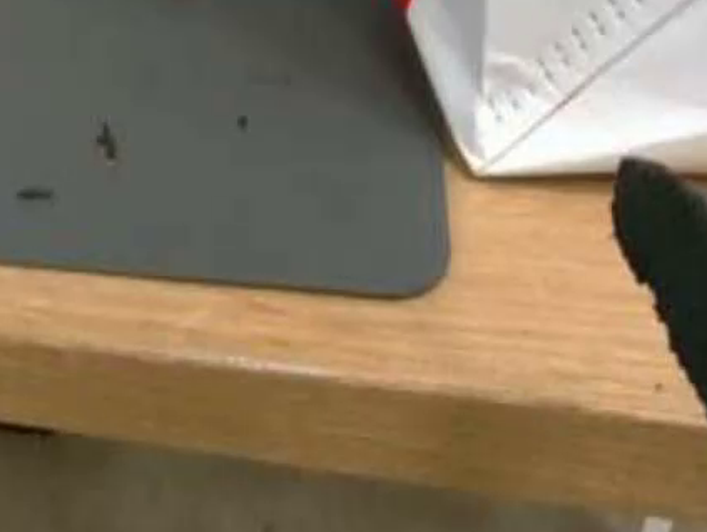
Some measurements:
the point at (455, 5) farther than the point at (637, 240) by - 0.111 metres.
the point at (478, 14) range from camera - 0.236 metres.
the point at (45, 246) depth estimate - 0.233 metres.
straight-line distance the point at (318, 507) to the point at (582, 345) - 1.028 metres.
